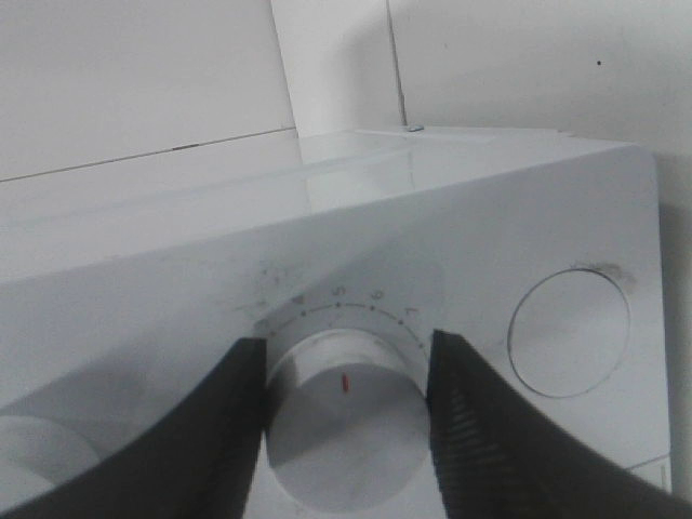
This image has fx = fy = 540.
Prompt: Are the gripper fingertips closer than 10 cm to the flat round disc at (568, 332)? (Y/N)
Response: Y

